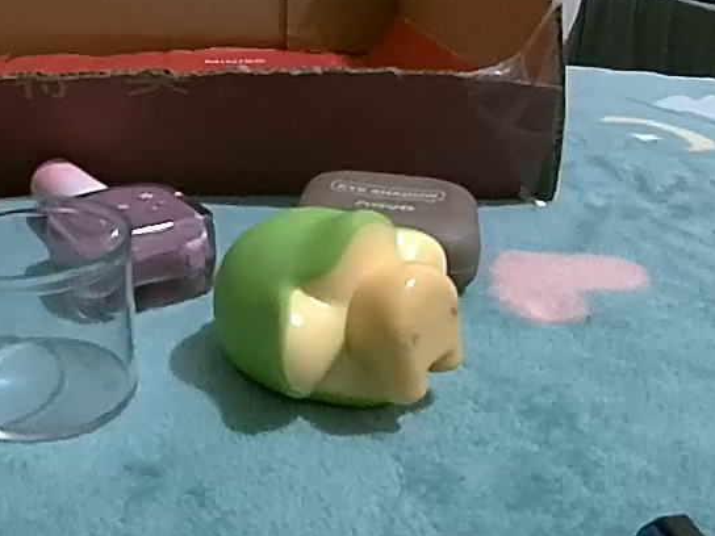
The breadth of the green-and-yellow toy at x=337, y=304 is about 4.5 centimeters.
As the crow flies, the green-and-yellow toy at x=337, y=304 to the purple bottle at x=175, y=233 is 5.9 centimeters.
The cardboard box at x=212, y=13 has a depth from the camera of 46.6 centimeters.
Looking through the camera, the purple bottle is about 18.5 centimeters away.
